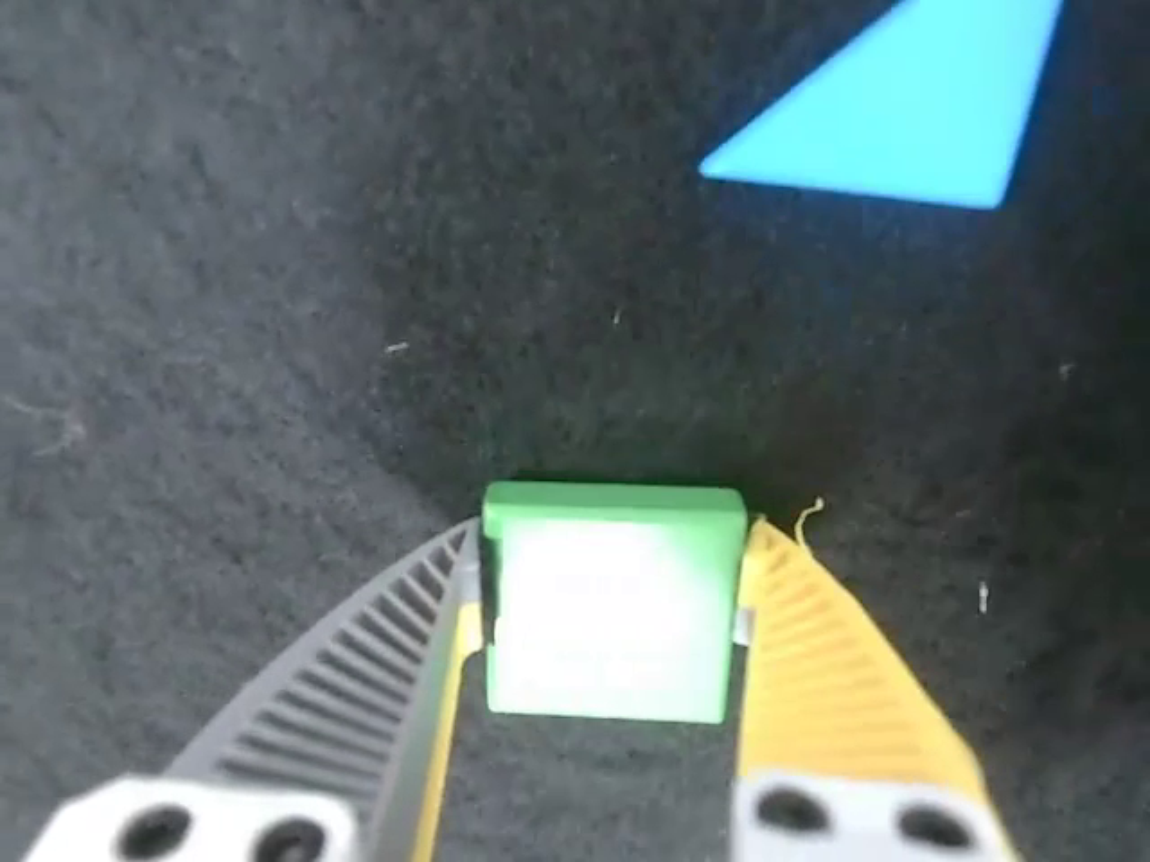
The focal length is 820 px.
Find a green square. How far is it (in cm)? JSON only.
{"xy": [617, 575], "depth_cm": 11.1}
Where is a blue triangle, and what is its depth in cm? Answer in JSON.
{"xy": [917, 112], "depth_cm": 9.3}
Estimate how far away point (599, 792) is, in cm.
13.9
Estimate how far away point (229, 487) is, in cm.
12.0
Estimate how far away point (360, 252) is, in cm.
10.5
